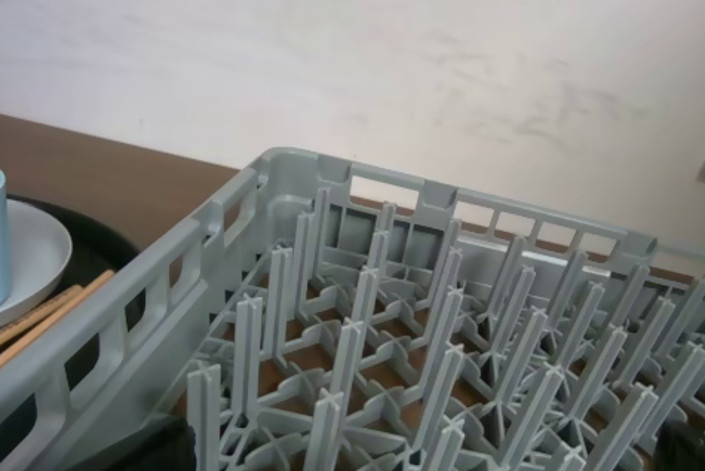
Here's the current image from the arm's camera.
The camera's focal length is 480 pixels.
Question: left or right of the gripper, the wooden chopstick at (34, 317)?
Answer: left

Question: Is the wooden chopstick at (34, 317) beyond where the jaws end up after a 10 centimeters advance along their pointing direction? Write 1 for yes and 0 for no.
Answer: 1

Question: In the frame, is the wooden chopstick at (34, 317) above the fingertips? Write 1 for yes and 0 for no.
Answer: 1

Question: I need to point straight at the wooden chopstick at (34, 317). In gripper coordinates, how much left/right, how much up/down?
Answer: left: 25.4 centimeters and down: 8.9 centimeters

